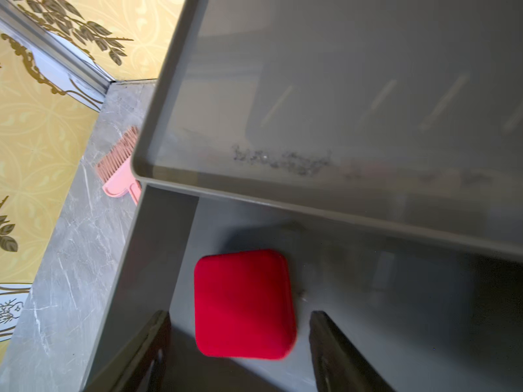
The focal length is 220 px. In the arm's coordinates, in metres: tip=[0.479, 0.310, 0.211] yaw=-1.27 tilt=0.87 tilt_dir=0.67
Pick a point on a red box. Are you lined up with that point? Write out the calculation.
Red box: pixel (243, 306)
Where the gripper would land if lowered vertically: (251, 316)
Gap right in the image ≈ -0.004 m
Gap up in the image ≈ 0.004 m
Image right, in the arm's axes = (cos(yaw), sin(yaw)) = (cos(-1.27), sin(-1.27)) = (0.296, -0.955)
Image up, in the arm's axes = (-sin(yaw), cos(yaw)) = (0.955, 0.296)
Move = gap right * image right + gap up * image up = -0.004 * (0.296, -0.955) + 0.004 * (0.955, 0.296) = (0.003, 0.005) m
Goal = tip + move = (0.479, 0.310) + (0.003, 0.005) = (0.482, 0.315) m
Length of the move = sqrt(0.003^2 + 0.005^2) = 0.006 m
Lined up (within 0.02 m)? 0.006 < 0.02, so yes
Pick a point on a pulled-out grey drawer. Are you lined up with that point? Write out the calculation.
Pulled-out grey drawer: pixel (153, 258)
Where the gripper would land if lowered vertically: (251, 316)
Gap right in the image ≈ -0.068 m
Gap up in the image ≈ 0.027 m
Image right, in the arm's axes = (cos(yaw), sin(yaw)) = (cos(-1.27), sin(-1.27)) = (0.296, -0.955)
Image up, in the arm's axes = (-sin(yaw), cos(yaw)) = (0.955, 0.296)
Move = gap right * image right + gap up * image up = -0.068 * (0.296, -0.955) + 0.027 * (0.955, 0.296) = (0.006, 0.073) m
Goal = tip + move = (0.479, 0.310) + (0.006, 0.073) = (0.485, 0.383) m
Length of the move = sqrt(0.006^2 + 0.073^2) = 0.073 m
Lined up (within 0.02 m)? 0.073 >= 0.02, so no
